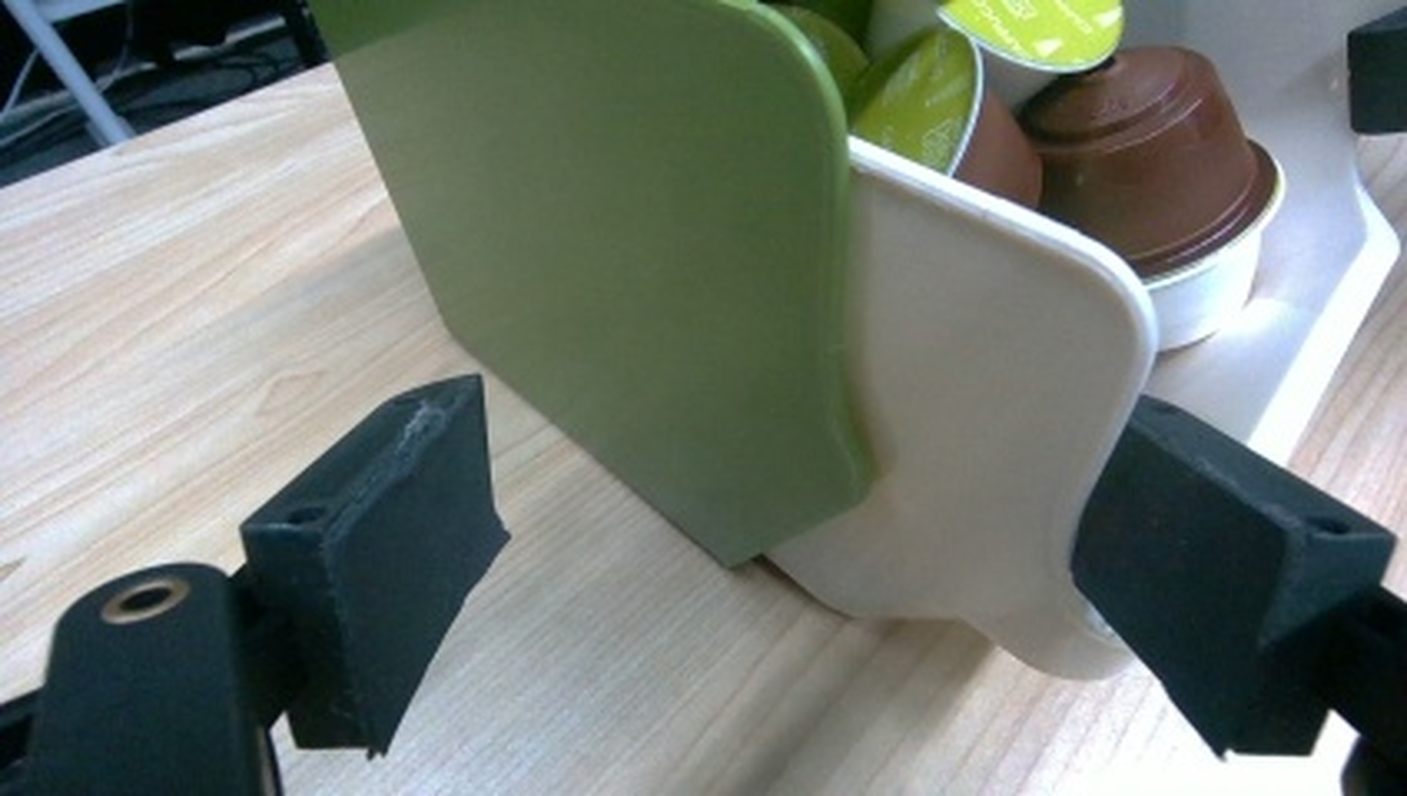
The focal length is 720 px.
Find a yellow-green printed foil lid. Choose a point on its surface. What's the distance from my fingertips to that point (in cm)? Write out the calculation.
Where the fingertips would meet: at (765, 446), depth ≈ 11.4 cm
Yellow-green printed foil lid: at (1056, 34), depth ≈ 13.0 cm
Ahead = object depth − fingertip depth = 13.0 − 11.4 = 1.6 cm
Right of the fingertips ≈ 5.5 cm
Down from the fingertips ≈ -7.4 cm
Distance = √(ahead² + right² + down²) = √(1.6² + 5.5² + (-7.4)²) = 9.4 cm
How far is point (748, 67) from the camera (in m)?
0.076
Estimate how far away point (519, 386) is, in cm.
20.3
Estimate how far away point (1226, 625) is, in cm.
6.8
